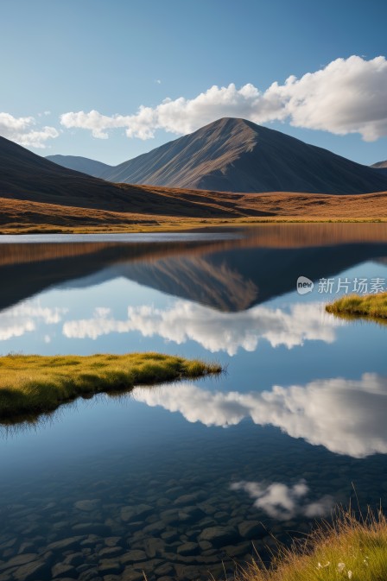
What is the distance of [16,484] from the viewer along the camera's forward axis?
46.3 ft

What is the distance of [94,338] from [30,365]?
31.5ft

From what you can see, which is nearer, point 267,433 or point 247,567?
point 247,567

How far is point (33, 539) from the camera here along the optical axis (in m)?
11.3

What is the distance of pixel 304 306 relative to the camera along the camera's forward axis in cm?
4529

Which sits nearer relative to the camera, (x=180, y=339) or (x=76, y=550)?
(x=76, y=550)

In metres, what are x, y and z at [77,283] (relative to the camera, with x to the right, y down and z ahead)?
(-13.59, -0.79, 61.46)

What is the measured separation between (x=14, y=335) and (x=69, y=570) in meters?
27.6

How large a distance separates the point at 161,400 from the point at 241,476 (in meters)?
7.42

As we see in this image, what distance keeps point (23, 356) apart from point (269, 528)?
1962 centimetres

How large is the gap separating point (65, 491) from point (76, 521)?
1.64 m

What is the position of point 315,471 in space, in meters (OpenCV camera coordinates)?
(3.30, 4.91, 14.13)

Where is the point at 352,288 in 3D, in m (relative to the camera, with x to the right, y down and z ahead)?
(16.24, -0.16, 53.01)

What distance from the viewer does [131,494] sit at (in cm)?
1315

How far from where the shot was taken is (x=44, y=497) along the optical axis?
1318cm

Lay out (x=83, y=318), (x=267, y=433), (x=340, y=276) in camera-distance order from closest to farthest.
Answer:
(x=267, y=433) → (x=83, y=318) → (x=340, y=276)

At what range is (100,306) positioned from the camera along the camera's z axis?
47389 millimetres

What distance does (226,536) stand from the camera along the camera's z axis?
1111 centimetres

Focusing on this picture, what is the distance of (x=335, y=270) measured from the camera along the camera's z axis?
69.1 metres

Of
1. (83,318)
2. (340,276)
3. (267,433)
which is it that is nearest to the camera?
(267,433)

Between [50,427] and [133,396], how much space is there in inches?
160

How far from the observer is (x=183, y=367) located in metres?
25.0
